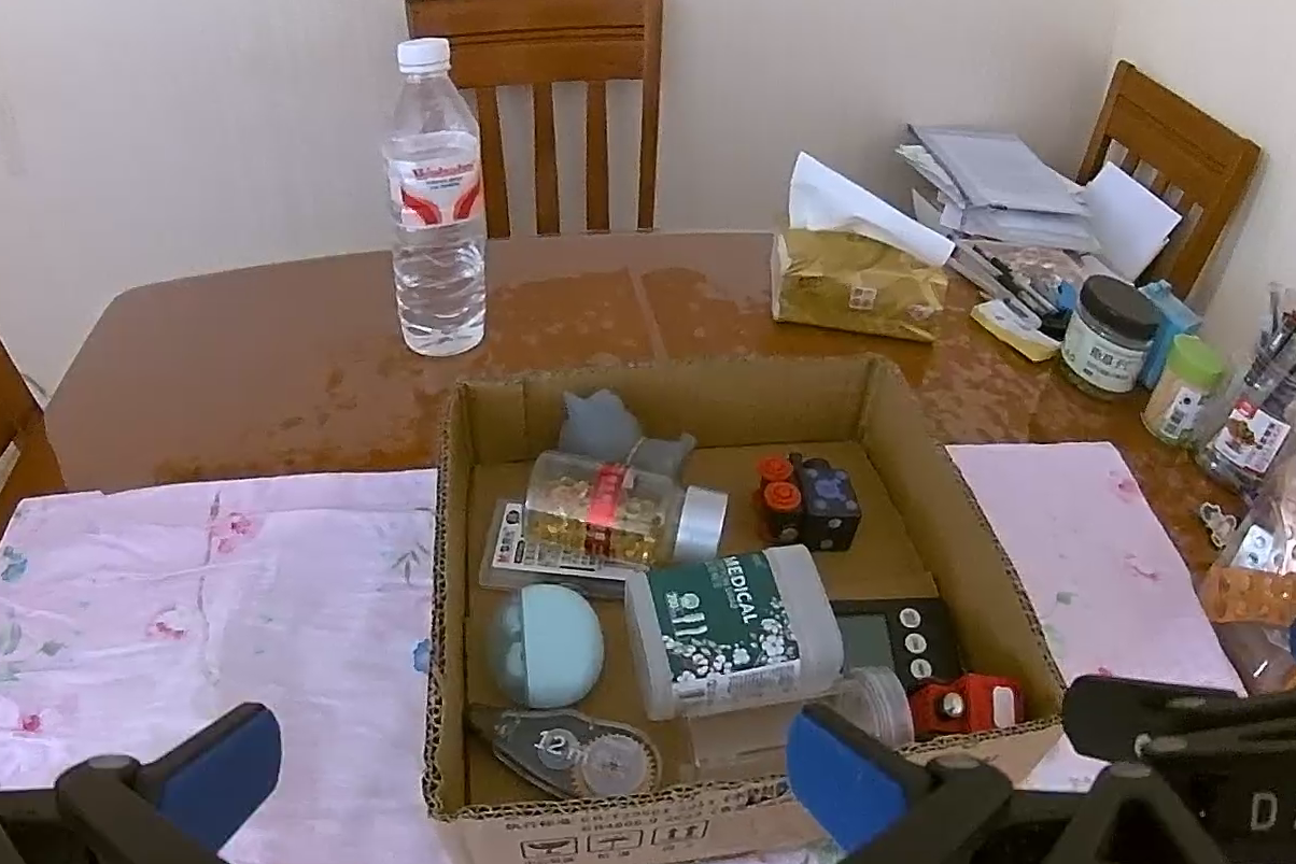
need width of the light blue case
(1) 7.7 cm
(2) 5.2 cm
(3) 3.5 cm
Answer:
(2) 5.2 cm
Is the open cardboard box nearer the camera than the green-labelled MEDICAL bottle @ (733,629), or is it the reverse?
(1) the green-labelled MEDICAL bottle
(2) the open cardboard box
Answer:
(1) the green-labelled MEDICAL bottle
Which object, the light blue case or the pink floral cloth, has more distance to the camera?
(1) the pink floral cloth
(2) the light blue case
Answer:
(1) the pink floral cloth
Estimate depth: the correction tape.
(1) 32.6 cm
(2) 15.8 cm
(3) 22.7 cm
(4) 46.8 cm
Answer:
(1) 32.6 cm
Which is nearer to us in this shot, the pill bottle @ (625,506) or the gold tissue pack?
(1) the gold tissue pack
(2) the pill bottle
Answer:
(2) the pill bottle
